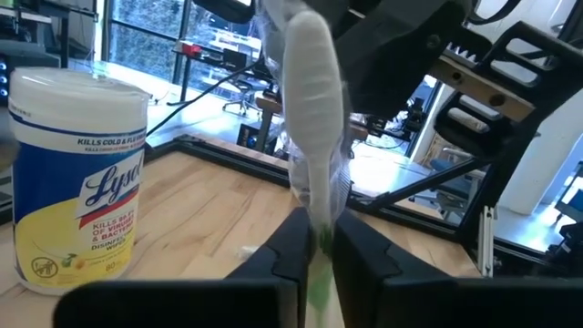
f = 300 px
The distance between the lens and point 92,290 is 3.4 cm.
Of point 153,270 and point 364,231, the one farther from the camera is point 153,270.
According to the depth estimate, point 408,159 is 396.0 cm from the camera.
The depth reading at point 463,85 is 13.3 cm.
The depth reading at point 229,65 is 389.6 cm.
